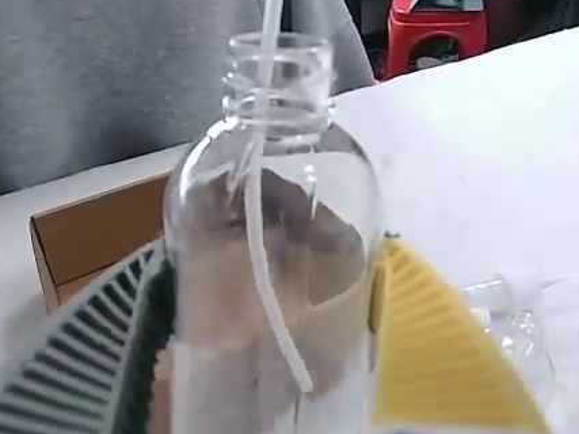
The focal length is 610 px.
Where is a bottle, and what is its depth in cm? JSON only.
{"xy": [239, 403], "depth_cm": 11.8}
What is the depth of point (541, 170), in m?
0.422
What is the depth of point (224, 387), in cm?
11.8
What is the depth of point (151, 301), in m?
0.106
